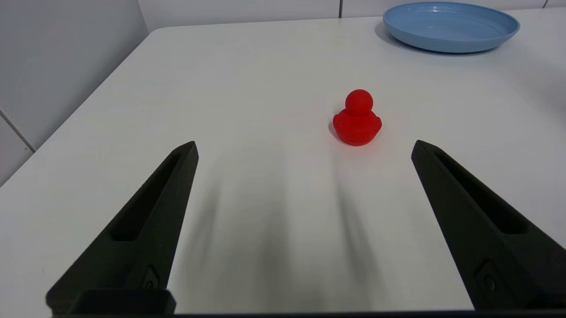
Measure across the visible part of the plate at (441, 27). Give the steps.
Physical size ~ 19.3 cm
Edge pixels: (384, 24), (517, 30)
Size in pixels = sqrt((517 - 384)**2 + (30 - 24)**2) = 133 px
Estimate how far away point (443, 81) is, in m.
0.362
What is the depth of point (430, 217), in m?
0.210
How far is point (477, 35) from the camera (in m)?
0.462
